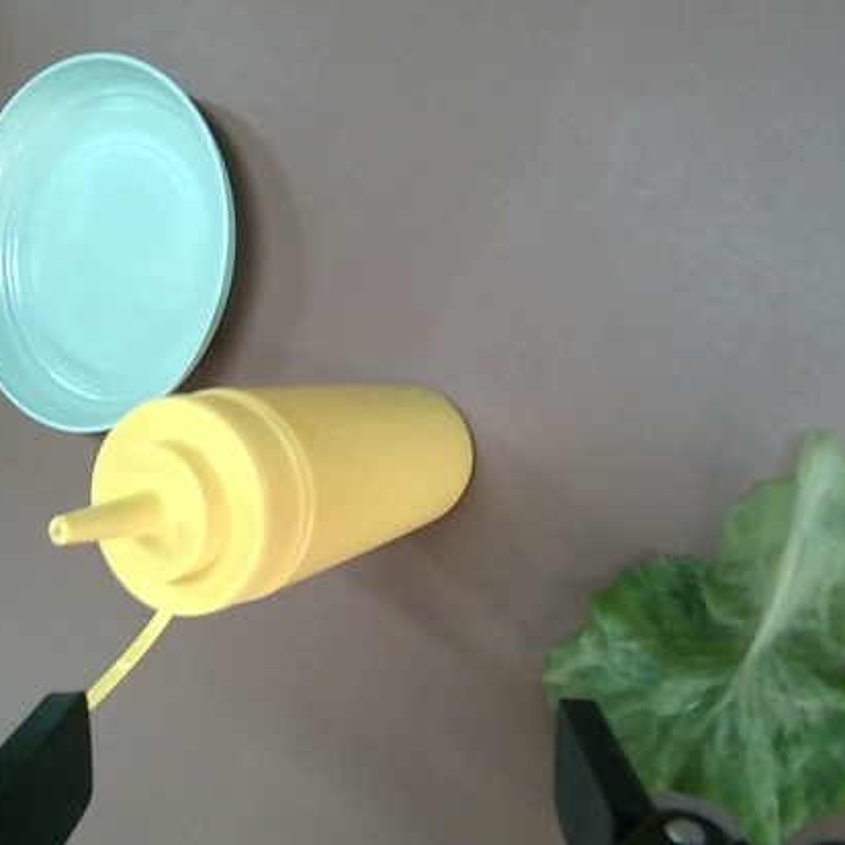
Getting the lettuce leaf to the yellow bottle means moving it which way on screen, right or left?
Left
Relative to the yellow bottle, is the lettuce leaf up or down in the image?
Down
